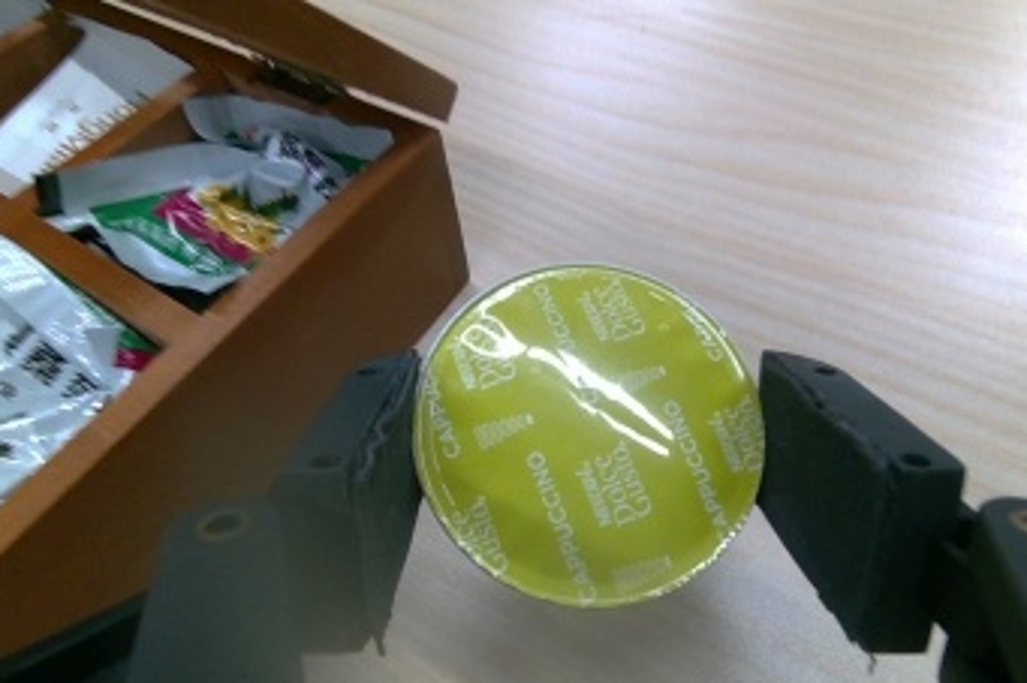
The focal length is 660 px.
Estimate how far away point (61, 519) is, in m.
0.102
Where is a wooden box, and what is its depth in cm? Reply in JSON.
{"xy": [185, 443], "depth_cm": 11.7}
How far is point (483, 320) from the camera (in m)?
0.093
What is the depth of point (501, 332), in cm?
9.2
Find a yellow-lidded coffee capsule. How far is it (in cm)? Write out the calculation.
Location: (588, 419)
Edge pixels: (417, 436), (760, 436)
Apparent size = 760 - 417 = 343 px
True size ≈ 4.7 cm
Distance = focal length * true size / apparent size = 660 * 4.7 / 343 = 9.0 cm
